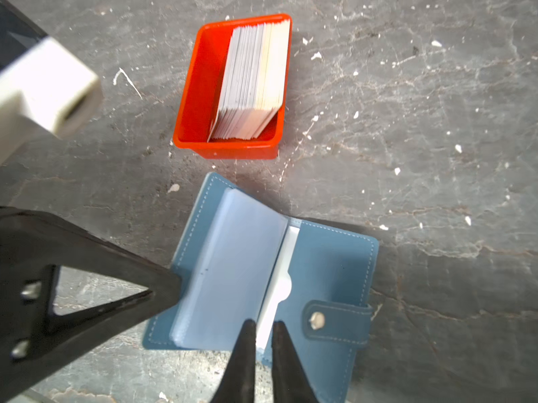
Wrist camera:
### What direction, left or right, puts the gripper in line with the orange tray at (196, 87)?
Left.

### wrist cam: the orange tray at (196, 87) above or below the jaws' center line, how far
Just 8.2 cm up.

### The orange tray at (196, 87) — how far ahead of the fingertips along the approach axis?
That'd be 18.2 cm.

